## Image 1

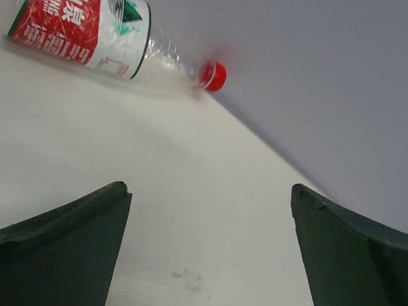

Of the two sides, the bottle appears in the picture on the left.
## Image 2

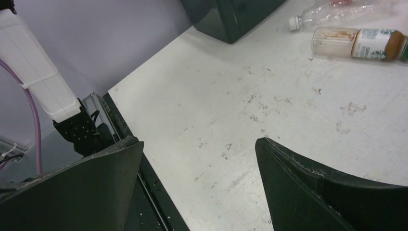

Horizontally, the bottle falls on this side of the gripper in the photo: right
